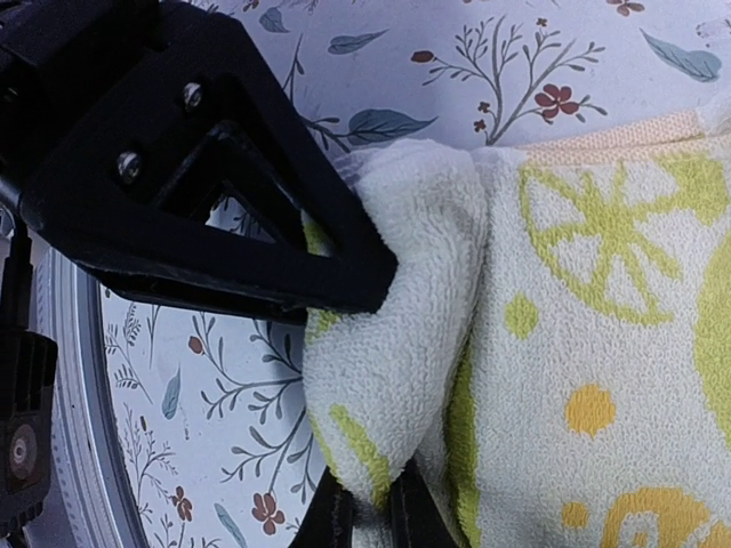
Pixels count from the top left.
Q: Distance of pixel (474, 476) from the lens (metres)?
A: 0.092 m
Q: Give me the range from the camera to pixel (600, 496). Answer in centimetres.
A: 7.4 cm
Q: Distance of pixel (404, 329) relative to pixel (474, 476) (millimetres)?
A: 47 mm
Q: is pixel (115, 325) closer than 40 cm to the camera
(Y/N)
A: Y
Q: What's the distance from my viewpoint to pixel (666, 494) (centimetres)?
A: 6.5 cm
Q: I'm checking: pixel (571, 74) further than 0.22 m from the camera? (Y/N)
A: N
